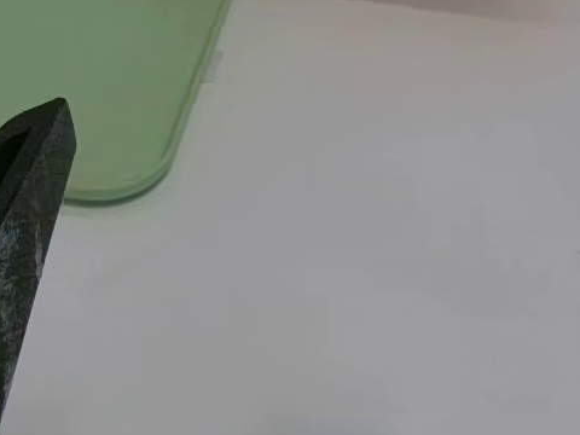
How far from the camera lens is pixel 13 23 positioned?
456mm

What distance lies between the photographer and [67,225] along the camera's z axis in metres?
0.354

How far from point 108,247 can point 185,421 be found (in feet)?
0.300

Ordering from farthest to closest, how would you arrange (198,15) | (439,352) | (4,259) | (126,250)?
(198,15) > (126,250) > (439,352) > (4,259)

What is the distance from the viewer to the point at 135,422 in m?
0.291

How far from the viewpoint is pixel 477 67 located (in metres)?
0.467

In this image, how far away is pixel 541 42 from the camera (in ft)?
1.608

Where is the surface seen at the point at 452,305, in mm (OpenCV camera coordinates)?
(70, 37, 339)

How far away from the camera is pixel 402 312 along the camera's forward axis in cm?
33.4

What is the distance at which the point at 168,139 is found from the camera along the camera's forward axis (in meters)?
0.396

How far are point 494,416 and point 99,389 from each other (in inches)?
5.87

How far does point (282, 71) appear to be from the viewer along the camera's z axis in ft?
1.466

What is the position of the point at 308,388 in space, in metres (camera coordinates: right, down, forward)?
(0.007, 0.065, 0.305)

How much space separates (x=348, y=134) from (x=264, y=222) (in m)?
0.079

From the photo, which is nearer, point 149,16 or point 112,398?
point 112,398

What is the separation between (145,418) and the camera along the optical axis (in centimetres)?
29.2

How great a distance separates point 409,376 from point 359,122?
157 mm

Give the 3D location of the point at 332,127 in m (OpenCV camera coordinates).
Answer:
(0.023, -0.048, 0.415)

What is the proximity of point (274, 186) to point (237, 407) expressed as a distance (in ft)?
0.394

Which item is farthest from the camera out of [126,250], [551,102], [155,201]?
[551,102]

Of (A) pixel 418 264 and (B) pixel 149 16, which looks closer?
(A) pixel 418 264

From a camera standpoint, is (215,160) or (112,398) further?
(215,160)

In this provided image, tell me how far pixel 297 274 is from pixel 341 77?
0.491 ft
